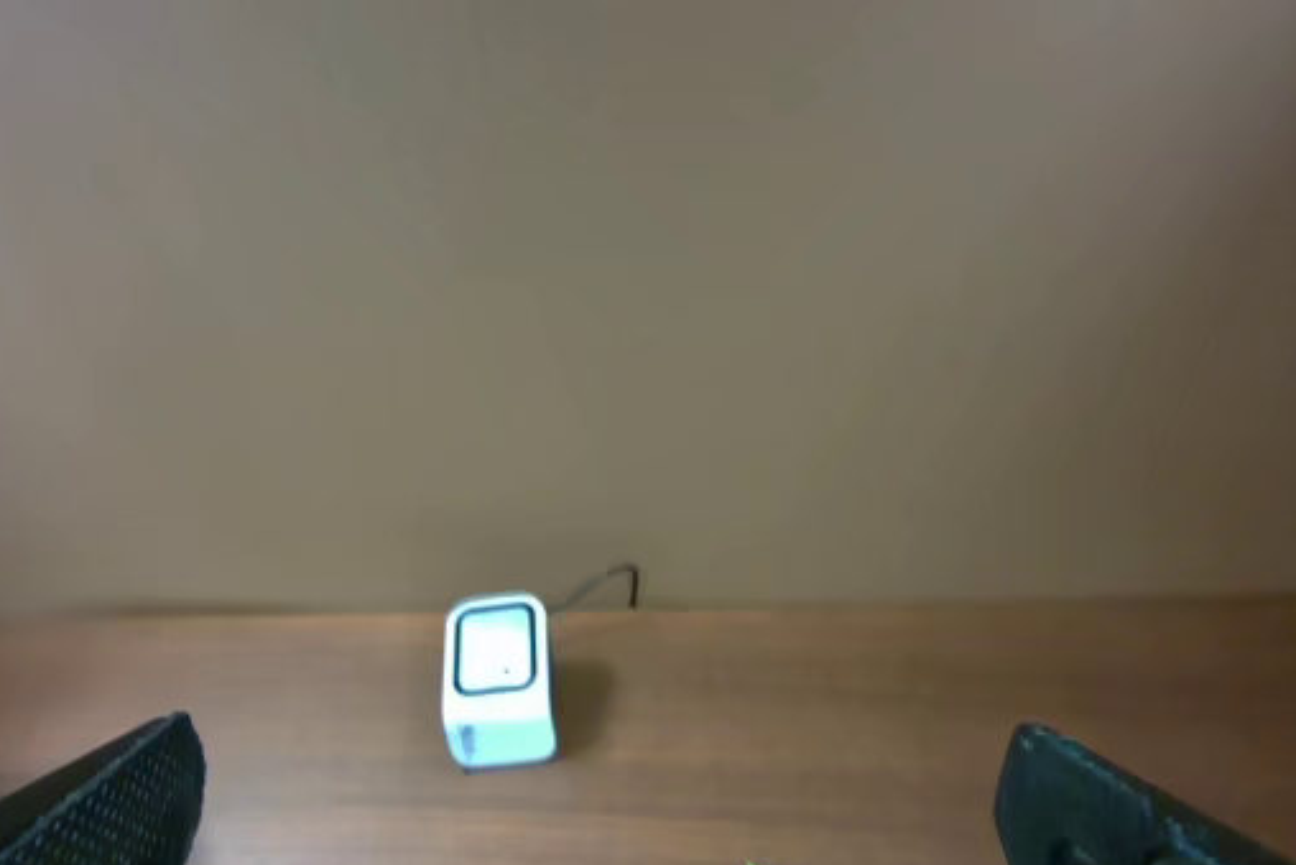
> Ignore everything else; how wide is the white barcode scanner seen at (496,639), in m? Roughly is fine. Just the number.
0.09
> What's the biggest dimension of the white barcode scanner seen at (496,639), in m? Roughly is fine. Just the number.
0.14
